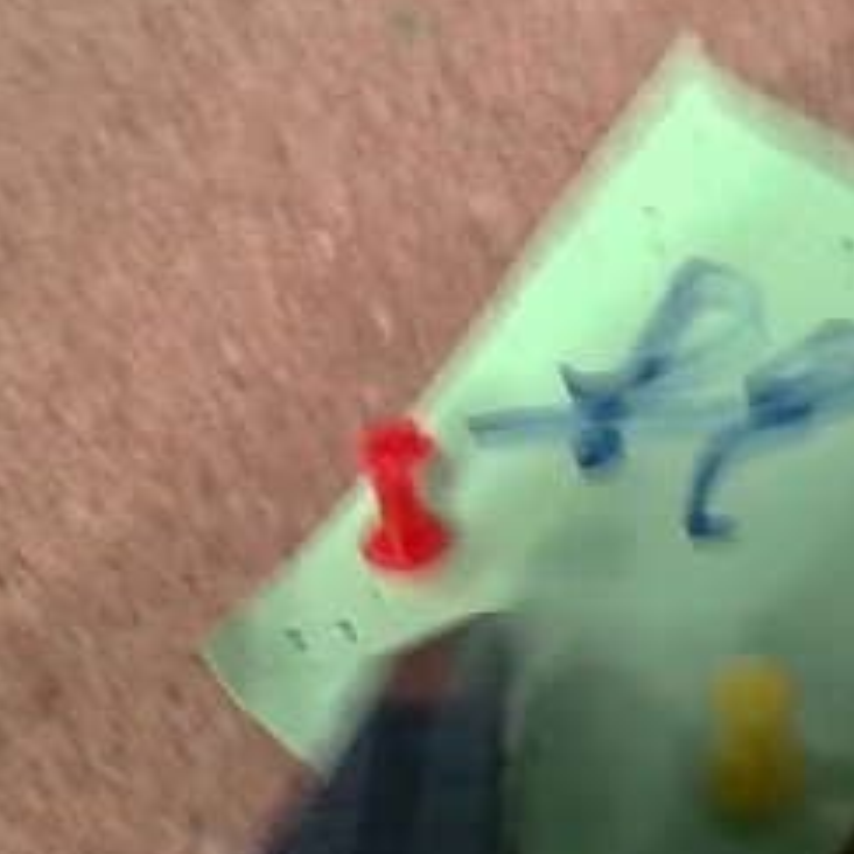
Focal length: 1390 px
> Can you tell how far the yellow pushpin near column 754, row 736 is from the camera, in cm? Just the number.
10.5
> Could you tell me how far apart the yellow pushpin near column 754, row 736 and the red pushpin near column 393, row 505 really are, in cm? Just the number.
3.4
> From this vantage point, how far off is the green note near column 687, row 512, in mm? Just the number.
115
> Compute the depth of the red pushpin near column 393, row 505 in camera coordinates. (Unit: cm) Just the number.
11.1
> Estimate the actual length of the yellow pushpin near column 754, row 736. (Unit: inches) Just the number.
0.5
